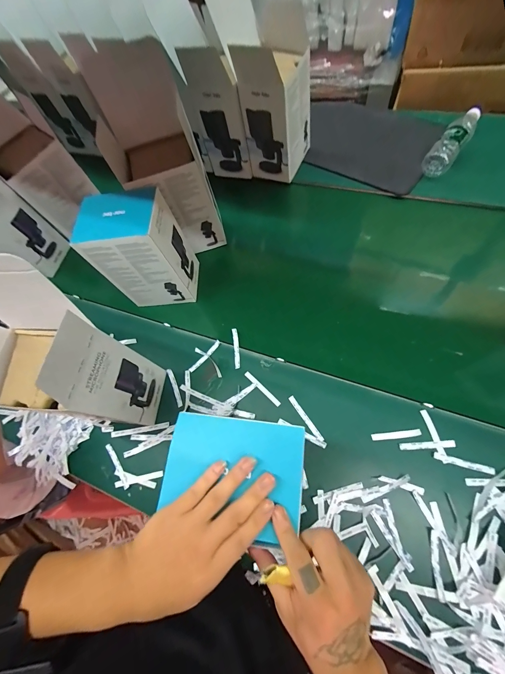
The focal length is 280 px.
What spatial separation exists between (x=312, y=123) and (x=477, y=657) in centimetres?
117.5

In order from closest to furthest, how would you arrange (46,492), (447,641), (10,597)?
1. (10,597)
2. (447,641)
3. (46,492)

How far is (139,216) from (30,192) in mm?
371

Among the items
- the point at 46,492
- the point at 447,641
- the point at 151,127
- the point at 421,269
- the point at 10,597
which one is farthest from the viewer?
the point at 421,269

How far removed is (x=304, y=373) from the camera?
1.868ft

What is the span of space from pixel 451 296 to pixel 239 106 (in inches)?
55.54

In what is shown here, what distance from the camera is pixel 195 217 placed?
2.103ft

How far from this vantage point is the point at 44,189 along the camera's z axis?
666 mm

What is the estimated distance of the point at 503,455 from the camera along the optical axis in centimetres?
46.5

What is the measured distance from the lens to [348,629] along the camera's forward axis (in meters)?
0.236

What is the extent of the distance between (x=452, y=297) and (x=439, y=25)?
1.138m

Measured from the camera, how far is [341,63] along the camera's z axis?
1083mm

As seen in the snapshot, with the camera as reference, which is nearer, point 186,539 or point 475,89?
point 186,539

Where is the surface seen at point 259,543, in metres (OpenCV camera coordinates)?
(0.007, 0.202, 0.283)

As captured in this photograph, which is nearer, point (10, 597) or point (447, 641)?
point (10, 597)

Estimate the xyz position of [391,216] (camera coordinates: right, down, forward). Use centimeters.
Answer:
(66.1, -56.9, 132.8)

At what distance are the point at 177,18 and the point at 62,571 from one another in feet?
2.644

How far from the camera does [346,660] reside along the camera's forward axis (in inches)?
9.33

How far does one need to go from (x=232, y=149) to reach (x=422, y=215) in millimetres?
1023

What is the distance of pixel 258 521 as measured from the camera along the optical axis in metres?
0.278

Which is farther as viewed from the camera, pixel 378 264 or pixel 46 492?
pixel 378 264

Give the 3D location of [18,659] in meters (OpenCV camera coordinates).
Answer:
(-0.188, 0.259, 0.235)

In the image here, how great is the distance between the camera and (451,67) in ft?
2.470
